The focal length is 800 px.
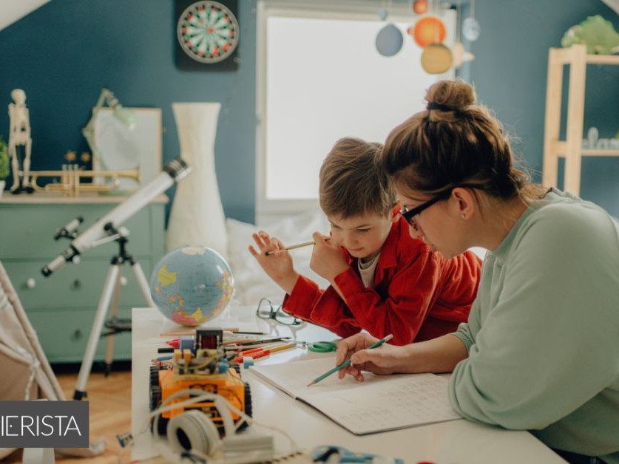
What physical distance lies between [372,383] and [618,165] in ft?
12.1

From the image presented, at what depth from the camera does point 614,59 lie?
163 inches

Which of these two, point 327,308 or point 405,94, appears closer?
point 327,308

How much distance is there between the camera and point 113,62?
423cm

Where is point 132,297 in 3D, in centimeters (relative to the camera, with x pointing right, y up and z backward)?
(-87, -32, -396)

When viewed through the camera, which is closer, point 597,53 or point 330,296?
point 330,296

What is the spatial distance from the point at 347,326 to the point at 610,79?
3366 mm

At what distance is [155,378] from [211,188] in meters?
2.75

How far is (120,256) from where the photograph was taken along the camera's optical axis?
3.59 metres

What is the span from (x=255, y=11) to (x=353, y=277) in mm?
2885

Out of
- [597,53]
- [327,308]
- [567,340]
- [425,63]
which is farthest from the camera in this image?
[597,53]

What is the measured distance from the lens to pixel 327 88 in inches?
181

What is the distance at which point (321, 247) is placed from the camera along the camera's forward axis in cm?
179

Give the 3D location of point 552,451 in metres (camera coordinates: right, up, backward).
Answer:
(0.37, -0.33, -1.19)

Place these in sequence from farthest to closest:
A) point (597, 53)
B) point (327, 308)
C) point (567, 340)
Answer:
point (597, 53), point (327, 308), point (567, 340)

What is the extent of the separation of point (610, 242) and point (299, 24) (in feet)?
11.5

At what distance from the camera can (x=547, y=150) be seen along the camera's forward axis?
443 centimetres

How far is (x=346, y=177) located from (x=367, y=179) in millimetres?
47

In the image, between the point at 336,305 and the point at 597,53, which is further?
the point at 597,53

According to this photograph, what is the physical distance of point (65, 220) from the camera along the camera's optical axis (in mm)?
3873

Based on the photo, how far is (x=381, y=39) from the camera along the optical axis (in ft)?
11.7

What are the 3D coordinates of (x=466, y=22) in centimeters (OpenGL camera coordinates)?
(78, 105, -396)

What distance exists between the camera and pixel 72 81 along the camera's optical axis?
13.8 feet
